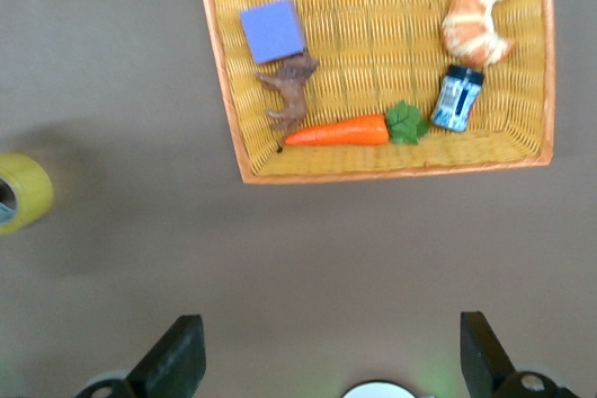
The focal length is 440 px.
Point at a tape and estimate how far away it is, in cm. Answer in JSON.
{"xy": [19, 189], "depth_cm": 59.0}
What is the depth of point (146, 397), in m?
0.11
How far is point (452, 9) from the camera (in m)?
0.52
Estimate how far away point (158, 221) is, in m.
0.64
